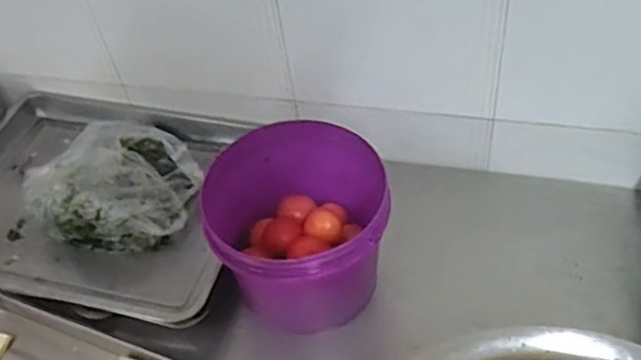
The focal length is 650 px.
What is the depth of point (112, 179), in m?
0.91
